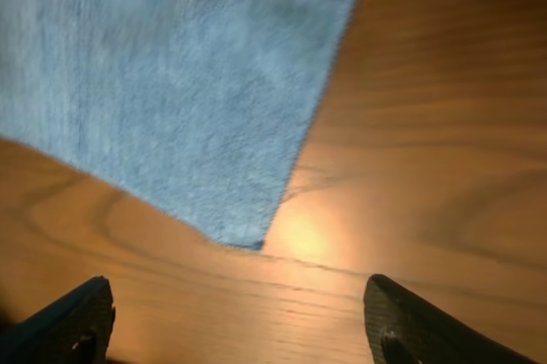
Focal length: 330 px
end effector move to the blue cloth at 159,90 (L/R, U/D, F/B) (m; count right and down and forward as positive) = (-0.05, -0.04, +0.13)
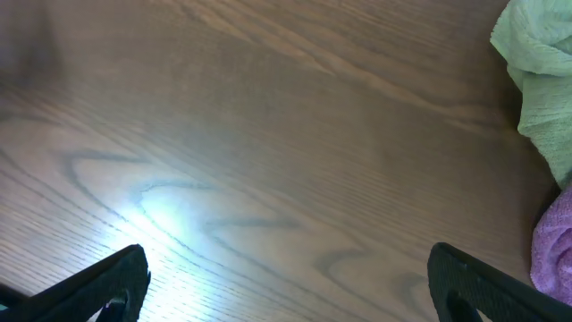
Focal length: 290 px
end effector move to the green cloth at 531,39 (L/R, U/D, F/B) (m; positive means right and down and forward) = (+0.26, -0.06, +0.26)
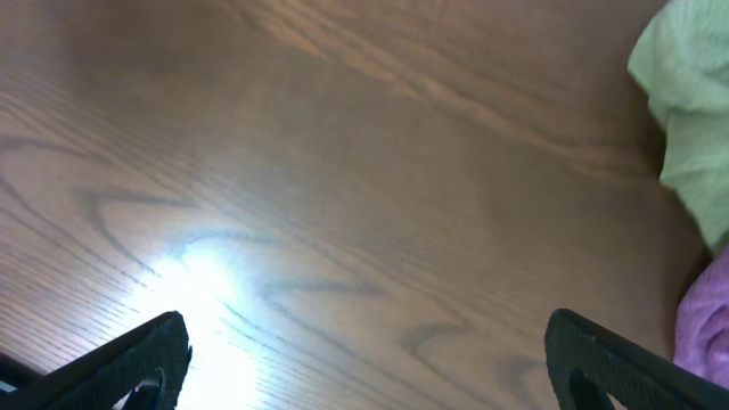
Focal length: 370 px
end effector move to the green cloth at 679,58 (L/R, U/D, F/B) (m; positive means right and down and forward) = (+0.27, -0.05, +0.26)
